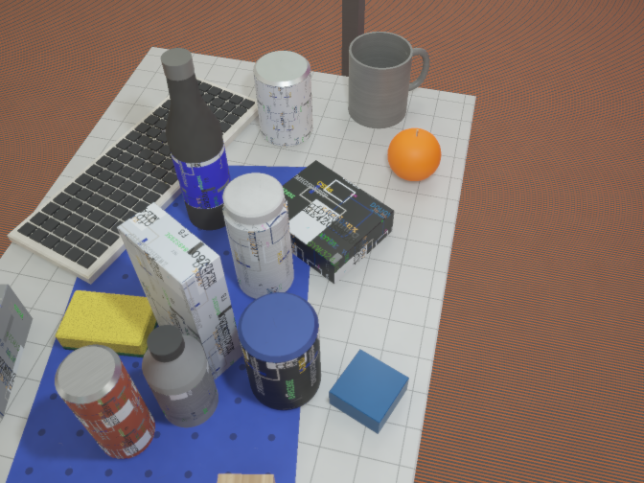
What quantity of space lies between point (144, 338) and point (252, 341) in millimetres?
162

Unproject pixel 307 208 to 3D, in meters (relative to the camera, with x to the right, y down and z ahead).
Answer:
(-0.018, -0.039, 0.755)

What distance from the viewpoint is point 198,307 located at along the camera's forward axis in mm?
564

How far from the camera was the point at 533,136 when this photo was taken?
215.4cm

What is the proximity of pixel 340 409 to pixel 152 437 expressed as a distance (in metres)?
0.184

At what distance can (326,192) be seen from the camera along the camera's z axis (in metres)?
0.771

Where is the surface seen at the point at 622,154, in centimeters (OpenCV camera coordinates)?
(100.8, -29.1, 209.2)

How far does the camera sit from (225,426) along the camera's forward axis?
2.073ft

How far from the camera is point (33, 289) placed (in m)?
0.742

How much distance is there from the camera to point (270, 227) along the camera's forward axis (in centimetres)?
62.5

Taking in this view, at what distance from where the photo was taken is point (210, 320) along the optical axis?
0.591 m

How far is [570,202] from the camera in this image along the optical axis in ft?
6.440

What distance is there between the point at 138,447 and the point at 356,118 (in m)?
0.527

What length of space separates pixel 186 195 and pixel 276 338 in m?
0.259

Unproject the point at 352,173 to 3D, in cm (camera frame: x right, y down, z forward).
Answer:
(4.1, -9.1, 84.9)

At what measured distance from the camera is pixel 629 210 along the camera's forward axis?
1939 mm

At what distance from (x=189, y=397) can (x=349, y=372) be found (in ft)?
0.517

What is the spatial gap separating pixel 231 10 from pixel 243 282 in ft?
7.290
